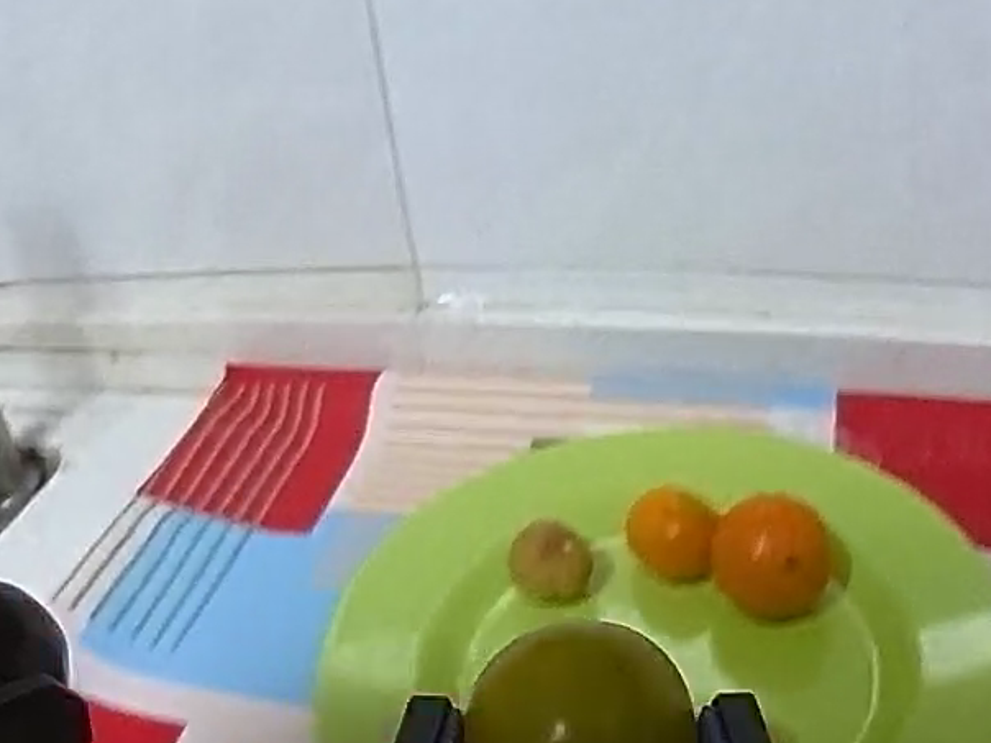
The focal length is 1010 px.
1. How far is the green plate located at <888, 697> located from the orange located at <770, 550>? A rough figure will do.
0.06m
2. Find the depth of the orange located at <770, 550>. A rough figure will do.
0.31m
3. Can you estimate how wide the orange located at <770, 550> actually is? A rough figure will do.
0.04m
